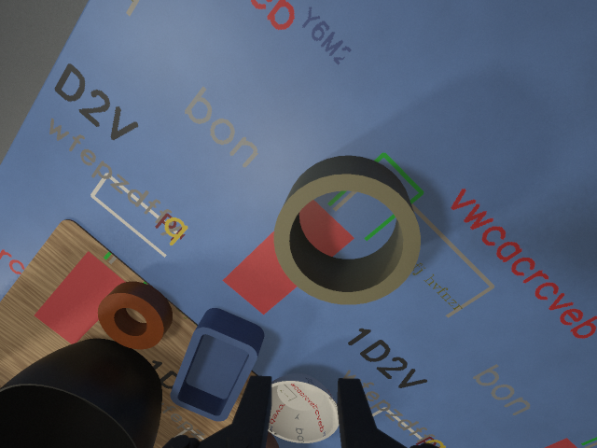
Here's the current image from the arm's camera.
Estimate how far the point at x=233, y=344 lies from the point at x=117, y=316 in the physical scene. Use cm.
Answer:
Approx. 11.7 cm
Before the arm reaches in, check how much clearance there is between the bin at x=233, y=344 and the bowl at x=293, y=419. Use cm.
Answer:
Approx. 1.6 cm
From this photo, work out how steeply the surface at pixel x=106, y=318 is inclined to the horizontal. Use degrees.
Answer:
Approx. 0°
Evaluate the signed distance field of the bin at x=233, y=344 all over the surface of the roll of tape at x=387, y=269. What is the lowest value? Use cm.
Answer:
Approx. 8.8 cm
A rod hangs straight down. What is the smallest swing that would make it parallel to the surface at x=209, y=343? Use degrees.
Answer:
Approx. 90°
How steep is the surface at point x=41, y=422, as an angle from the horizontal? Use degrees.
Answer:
Approx. 77°
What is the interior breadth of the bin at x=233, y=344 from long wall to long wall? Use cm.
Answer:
Approx. 4.5 cm
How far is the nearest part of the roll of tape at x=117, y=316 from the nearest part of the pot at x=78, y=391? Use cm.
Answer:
Approx. 1.2 cm
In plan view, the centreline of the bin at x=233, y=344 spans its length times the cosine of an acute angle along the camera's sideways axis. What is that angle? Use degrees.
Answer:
Approx. 67°
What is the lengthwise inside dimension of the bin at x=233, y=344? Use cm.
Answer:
Approx. 9.3 cm
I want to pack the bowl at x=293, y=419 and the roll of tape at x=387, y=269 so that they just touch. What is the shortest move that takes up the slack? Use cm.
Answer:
Approx. 10.2 cm
